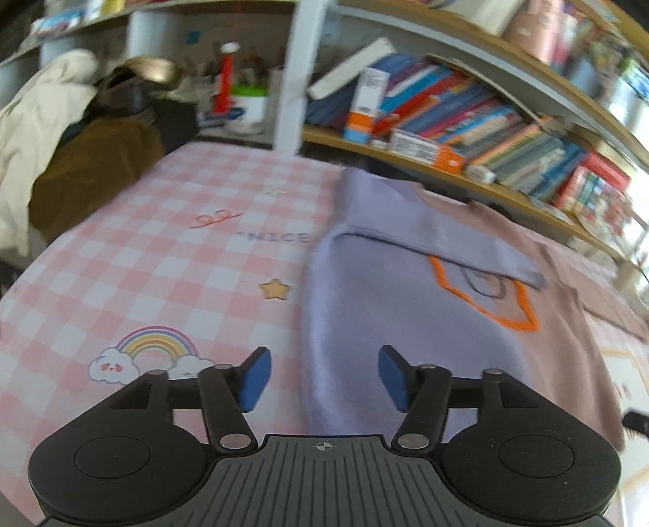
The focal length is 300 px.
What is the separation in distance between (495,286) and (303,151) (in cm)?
41.3

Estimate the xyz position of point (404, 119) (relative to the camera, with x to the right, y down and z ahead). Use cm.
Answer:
(15.2, -30.9, 51.5)

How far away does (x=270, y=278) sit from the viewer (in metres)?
0.264

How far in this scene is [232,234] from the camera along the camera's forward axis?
0.302 m

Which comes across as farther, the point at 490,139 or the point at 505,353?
the point at 490,139

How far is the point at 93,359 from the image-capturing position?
0.540 feet

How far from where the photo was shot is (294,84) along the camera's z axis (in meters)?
0.425

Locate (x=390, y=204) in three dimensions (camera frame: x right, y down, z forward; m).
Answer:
(0.088, -0.101, 0.395)

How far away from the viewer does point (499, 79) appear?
0.533 metres

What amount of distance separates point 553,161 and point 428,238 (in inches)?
18.41

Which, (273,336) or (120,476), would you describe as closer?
(120,476)

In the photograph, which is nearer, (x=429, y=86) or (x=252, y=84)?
(x=429, y=86)

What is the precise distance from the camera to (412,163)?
1.680ft

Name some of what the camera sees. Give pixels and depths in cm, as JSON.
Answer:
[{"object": "lilac hem", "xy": [385, 324], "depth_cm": 23.5}]

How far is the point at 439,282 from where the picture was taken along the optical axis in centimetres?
29.9

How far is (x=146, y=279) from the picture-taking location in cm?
23.1

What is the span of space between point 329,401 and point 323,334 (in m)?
0.054

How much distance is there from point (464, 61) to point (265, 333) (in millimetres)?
748
